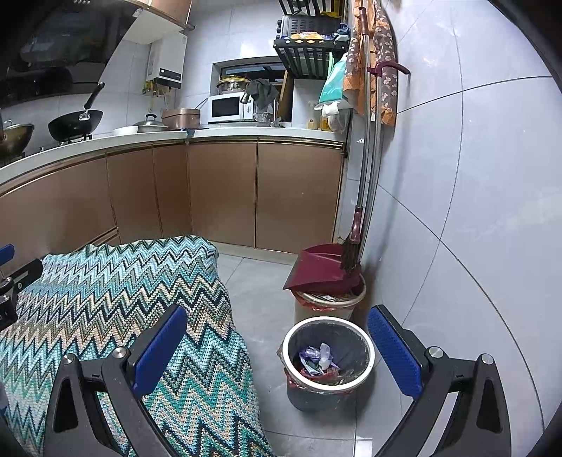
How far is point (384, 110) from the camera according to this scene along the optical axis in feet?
1.936

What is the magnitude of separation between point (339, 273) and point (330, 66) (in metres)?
0.946

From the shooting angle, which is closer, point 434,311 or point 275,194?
point 434,311

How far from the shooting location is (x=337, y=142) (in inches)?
38.38

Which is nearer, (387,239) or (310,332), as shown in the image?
(310,332)

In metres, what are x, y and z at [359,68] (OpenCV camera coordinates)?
(0.314, -0.678, 0.579)

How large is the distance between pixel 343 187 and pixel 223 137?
71.5cm

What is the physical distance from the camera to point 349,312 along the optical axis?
27.45 inches

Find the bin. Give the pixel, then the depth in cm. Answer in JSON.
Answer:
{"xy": [328, 355], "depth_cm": 59.2}

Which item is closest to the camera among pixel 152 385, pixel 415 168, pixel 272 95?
pixel 152 385

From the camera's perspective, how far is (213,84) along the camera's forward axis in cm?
144.4

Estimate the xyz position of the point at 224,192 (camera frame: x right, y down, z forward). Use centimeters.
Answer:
(-31.6, -31.1, 122.7)

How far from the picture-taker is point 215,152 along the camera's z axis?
1128 millimetres

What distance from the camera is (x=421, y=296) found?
38.1 centimetres

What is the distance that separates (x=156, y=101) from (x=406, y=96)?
1.795 meters

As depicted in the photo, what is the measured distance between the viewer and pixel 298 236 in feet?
4.128

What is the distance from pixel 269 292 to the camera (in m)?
1.118

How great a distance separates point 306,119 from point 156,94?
1.256 metres
